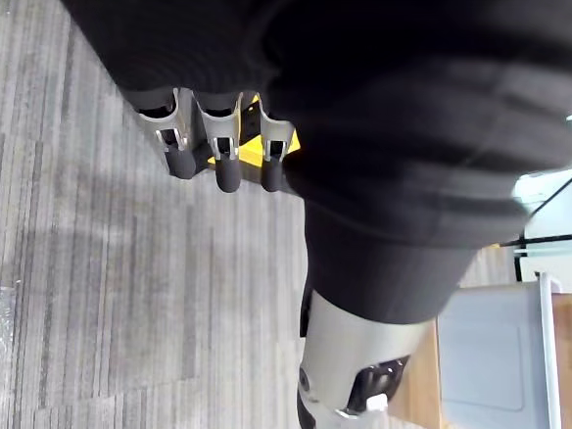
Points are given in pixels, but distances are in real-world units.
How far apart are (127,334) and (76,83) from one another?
0.474 metres

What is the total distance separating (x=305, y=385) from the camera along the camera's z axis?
0.351ft

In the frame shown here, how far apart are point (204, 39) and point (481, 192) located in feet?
0.226

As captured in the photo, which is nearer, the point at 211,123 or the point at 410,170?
the point at 410,170

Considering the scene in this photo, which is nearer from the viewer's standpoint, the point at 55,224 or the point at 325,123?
the point at 325,123

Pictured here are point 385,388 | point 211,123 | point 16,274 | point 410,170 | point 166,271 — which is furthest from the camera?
point 166,271

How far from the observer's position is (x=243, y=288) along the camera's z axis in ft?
2.333

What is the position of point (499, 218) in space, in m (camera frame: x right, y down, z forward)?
(0.047, 0.001, 0.066)

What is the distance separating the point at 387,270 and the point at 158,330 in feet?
1.986

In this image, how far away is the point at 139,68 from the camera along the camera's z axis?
0.081m

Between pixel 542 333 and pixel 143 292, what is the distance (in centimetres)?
112.9

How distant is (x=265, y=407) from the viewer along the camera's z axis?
2.274 ft

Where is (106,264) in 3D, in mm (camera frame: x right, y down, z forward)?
(-327, 92, 537)

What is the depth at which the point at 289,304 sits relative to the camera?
79.8 cm

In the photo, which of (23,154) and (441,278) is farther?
(23,154)

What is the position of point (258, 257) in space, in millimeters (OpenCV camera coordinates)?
(-72, 110, 757)

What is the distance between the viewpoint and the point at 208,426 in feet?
1.962

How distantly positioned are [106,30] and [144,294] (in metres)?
0.583

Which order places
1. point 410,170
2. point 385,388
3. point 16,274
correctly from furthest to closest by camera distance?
point 16,274 → point 385,388 → point 410,170

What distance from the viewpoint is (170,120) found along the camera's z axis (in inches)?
5.07

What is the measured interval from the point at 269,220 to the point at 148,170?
1.059ft

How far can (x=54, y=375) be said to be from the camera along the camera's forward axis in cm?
46.1

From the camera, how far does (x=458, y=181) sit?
2.41 inches
